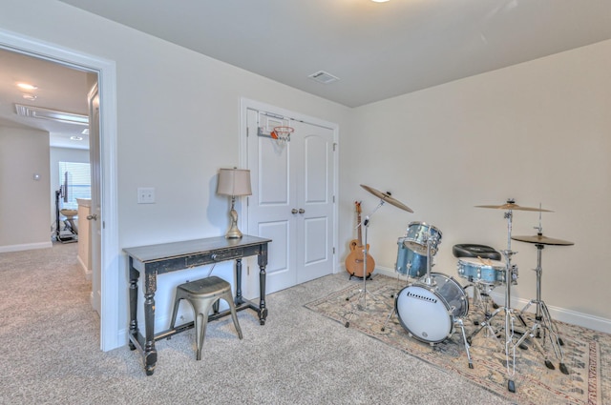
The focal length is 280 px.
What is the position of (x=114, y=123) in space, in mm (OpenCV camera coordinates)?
(-1445, -598, 2090)

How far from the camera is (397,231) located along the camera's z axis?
12.4ft

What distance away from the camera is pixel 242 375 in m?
1.80

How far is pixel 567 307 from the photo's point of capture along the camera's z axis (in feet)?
8.45

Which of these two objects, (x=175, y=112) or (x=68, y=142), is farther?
(x=68, y=142)

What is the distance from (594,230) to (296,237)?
288 cm

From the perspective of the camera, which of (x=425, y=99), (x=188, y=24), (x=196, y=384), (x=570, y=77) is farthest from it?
(x=425, y=99)

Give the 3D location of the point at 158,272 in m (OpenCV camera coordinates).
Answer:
(-1.01, 0.48, 1.90)

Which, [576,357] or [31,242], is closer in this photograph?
[576,357]

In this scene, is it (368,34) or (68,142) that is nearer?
(368,34)

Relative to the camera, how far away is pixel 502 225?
2.91m

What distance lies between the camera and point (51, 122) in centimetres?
490

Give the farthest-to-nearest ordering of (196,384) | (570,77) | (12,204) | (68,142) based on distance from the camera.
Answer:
(68,142) → (12,204) → (570,77) → (196,384)

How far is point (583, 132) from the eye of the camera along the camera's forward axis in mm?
2471

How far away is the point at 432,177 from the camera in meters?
3.42

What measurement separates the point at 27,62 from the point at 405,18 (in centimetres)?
343

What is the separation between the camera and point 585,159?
247cm

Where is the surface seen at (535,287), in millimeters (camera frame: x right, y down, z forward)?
(2271, 840, 2738)

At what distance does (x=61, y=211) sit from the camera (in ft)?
20.9

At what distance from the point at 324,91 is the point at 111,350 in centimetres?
337

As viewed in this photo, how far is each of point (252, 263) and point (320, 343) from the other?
1183 millimetres

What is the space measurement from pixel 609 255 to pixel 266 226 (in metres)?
3.18

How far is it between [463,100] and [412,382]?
9.55 feet
